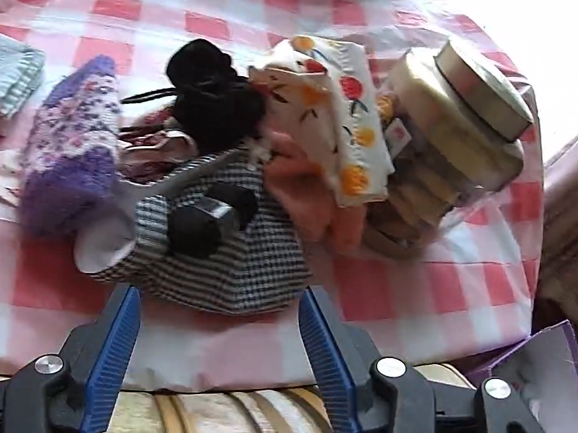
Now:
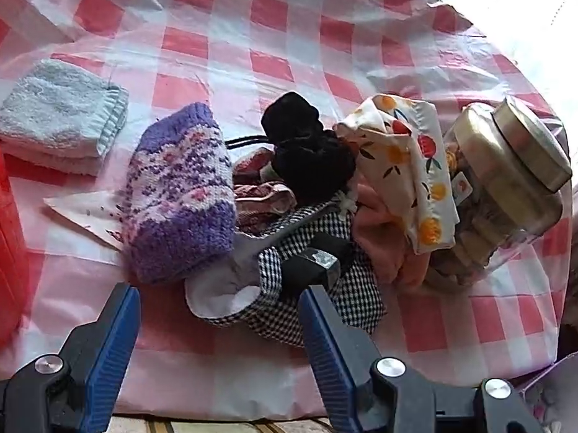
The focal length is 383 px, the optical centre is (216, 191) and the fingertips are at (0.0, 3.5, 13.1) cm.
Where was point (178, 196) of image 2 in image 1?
[63, 145]
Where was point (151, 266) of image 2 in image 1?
[32, 217]
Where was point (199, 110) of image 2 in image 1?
[99, 61]
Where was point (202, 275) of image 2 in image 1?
[91, 228]
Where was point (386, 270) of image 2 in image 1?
[308, 226]
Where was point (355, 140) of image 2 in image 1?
[265, 83]
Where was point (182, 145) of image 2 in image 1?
[76, 97]
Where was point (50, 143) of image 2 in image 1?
out of view
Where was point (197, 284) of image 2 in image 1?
[86, 238]
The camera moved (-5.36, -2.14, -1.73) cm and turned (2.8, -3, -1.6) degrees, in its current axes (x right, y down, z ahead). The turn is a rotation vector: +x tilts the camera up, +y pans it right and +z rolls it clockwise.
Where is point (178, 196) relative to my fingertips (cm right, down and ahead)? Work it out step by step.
Same point in image 1: (63, 145)
Lens distortion: too large to triangulate
Depth by eye ~ 22.8 cm
Right of the camera = (x - centre x) * depth / focal length = (178 - 216) * 22.8 / 383 = -2.3 cm
Down from the camera = (y - centre y) * depth / focal length = (196 - 191) * 22.8 / 383 = 0.3 cm
Offset = (right, down, depth) - fingertips = (-2.3, 0.3, 22.8) - (0.0, 3.5, 13.1) = (-2.3, -3.2, 9.7) cm
Between the fingers? no
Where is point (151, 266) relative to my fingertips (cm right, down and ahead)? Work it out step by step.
Same point in image 1: (32, 217)
Lens distortion: too large to triangulate
Depth by eye ~ 21.8 cm
Right of the camera ~ -3.8 cm
Down from the camera ~ 4.4 cm
Offset = (right, down, depth) - fingertips = (-3.8, 4.4, 21.8) - (0.0, 3.5, 13.1) = (-3.8, 0.9, 8.7) cm
Between the fingers? no
